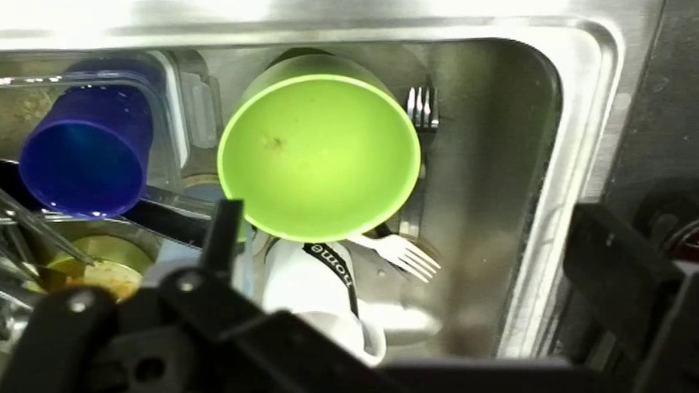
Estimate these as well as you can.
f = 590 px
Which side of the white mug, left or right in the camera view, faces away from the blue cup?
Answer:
Right.
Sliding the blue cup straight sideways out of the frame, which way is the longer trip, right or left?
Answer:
Right.
